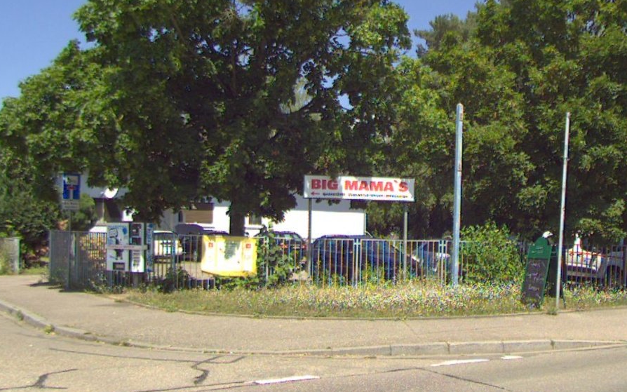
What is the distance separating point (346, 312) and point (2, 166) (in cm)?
1820

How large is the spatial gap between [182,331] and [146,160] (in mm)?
5608

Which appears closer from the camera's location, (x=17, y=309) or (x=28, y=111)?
(x=17, y=309)

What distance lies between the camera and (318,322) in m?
10.6

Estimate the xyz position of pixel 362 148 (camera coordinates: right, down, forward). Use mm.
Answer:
(1128, -1018, 15528)

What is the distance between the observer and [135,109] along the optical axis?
15.5 metres

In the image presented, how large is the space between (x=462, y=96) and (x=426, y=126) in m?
2.39

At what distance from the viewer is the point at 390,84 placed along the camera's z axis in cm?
1499

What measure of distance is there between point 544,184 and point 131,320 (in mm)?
9447

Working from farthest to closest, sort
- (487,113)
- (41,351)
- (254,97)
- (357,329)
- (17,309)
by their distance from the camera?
1. (487,113)
2. (254,97)
3. (17,309)
4. (357,329)
5. (41,351)

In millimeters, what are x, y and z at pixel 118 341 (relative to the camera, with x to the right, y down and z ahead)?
(-2725, 1962, 9820)

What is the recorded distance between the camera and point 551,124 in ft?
50.0

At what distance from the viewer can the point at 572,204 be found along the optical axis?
15695mm

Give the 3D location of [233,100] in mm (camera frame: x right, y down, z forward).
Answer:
(-1791, -2057, 15817)

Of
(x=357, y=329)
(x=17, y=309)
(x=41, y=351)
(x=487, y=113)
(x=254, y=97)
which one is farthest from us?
(x=487, y=113)

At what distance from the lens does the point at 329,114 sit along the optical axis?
16.5 meters

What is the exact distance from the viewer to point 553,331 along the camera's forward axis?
33.2 feet

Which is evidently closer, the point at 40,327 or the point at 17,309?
the point at 40,327

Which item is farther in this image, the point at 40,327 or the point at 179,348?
the point at 40,327

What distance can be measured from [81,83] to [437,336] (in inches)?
387

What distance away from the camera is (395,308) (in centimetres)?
1162

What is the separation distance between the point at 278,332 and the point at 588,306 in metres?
6.27

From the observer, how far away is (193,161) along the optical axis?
15196mm
